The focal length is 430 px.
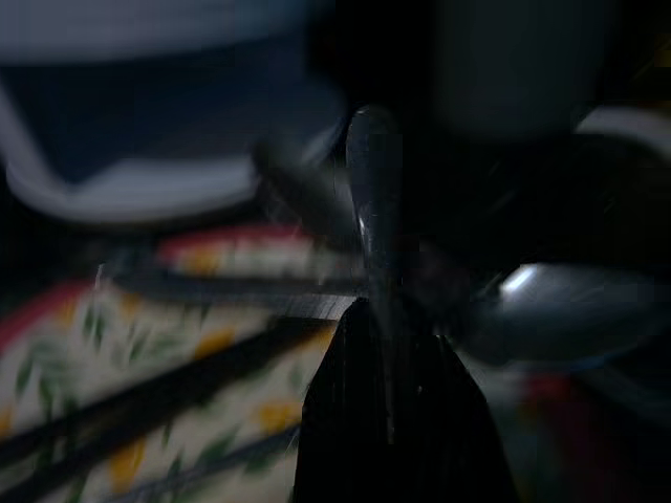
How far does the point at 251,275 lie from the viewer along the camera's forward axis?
0.184 meters

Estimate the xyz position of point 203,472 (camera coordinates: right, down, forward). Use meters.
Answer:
(-0.042, 0.067, 0.129)

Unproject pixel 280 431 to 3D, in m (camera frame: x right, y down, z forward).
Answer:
(-0.020, 0.058, 0.138)

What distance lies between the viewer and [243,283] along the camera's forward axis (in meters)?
0.180

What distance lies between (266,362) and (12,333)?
9.9 centimetres

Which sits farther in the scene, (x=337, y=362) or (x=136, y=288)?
(x=136, y=288)

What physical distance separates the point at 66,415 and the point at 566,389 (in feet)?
0.530

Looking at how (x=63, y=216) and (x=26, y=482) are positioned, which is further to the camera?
(x=63, y=216)

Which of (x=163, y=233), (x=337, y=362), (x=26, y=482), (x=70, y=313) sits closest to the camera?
(x=337, y=362)

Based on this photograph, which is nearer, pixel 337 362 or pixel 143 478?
pixel 337 362

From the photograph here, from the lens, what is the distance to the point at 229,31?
0.190 m

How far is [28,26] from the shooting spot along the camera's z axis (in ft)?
0.555

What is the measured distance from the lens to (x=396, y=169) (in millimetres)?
121

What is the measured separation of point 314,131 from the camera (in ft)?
0.941

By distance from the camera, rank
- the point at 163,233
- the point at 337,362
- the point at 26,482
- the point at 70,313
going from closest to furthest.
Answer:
1. the point at 337,362
2. the point at 26,482
3. the point at 70,313
4. the point at 163,233

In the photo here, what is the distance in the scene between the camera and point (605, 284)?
4.76 inches

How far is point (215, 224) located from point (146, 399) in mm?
119

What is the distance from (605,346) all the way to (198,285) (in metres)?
0.147

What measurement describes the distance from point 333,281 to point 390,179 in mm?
56

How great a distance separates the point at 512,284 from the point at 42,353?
0.168 m

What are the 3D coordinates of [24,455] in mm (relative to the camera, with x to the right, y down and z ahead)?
(-96, 62, 129)

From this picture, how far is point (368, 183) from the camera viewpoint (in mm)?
117

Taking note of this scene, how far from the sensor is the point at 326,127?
0.291m
